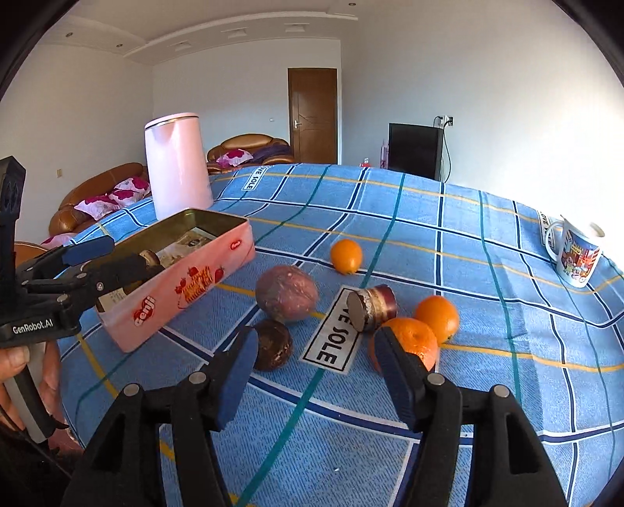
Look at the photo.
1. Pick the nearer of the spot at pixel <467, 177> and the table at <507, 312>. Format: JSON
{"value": "table at <507, 312>"}
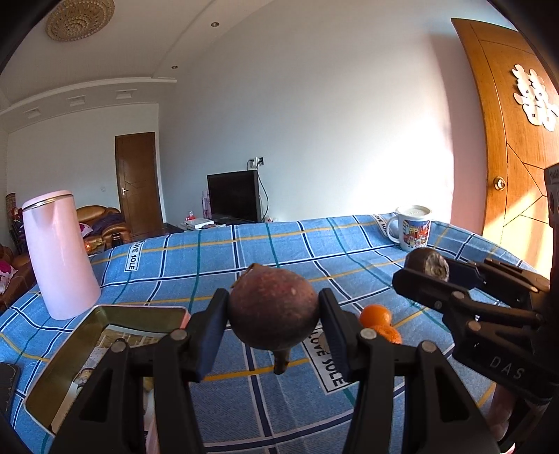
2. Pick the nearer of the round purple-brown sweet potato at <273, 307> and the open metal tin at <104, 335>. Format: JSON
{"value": "round purple-brown sweet potato"}
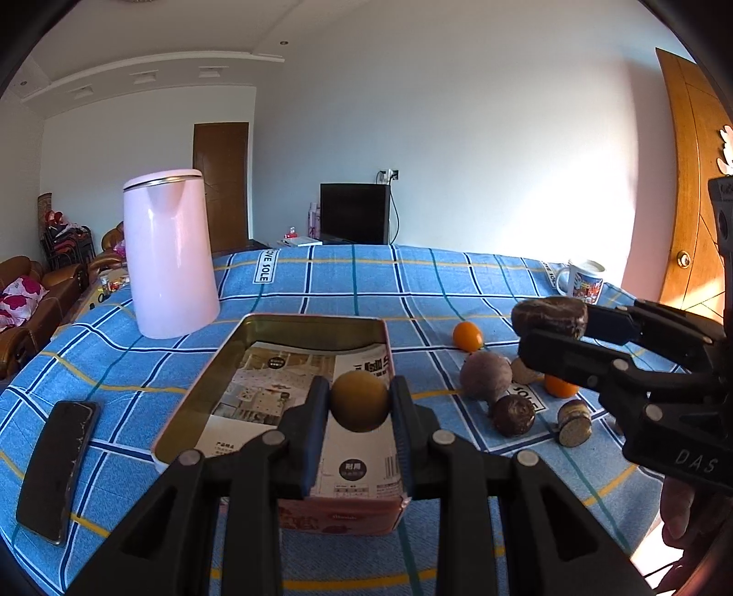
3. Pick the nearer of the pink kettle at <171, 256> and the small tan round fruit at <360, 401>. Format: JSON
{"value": "small tan round fruit"}
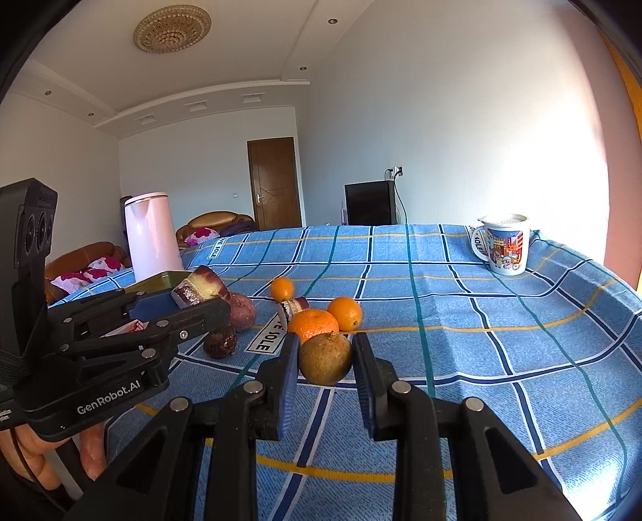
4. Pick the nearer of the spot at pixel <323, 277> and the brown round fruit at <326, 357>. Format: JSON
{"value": "brown round fruit at <326, 357>"}
